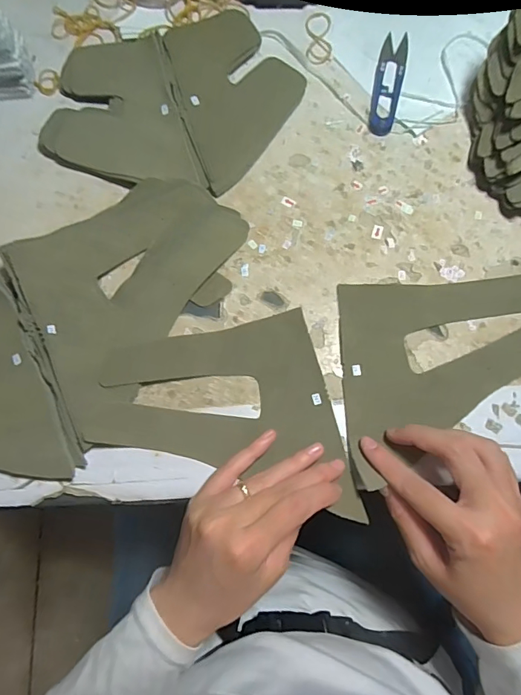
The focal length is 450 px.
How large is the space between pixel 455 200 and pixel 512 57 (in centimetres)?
10.0

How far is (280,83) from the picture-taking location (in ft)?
1.236

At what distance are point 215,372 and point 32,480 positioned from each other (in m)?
0.145

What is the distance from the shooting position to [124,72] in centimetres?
37.5

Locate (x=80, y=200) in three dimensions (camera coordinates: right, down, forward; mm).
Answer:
(-145, -118, 359)

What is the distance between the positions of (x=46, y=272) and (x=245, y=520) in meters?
0.221

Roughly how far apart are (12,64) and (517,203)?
40.5 cm

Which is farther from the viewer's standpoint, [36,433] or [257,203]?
[257,203]

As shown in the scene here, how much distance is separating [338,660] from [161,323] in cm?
25.2

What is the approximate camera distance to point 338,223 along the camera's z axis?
35.1 cm

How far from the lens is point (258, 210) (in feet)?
1.163

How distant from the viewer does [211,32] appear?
0.385m

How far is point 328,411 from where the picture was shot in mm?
313

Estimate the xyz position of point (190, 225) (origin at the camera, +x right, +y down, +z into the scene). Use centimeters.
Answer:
(-5.3, -9.3, 33.9)

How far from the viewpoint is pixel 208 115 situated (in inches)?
14.43

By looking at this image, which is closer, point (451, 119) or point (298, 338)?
point (298, 338)

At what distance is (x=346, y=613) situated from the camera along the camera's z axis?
354 mm

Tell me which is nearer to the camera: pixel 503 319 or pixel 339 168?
pixel 503 319

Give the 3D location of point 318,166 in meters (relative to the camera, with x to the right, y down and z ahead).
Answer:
(0.047, -0.147, 0.363)

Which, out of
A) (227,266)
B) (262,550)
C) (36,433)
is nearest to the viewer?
(262,550)

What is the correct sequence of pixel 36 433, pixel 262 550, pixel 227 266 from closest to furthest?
pixel 262 550 < pixel 36 433 < pixel 227 266

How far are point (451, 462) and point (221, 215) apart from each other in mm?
237

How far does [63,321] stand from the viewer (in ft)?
1.053
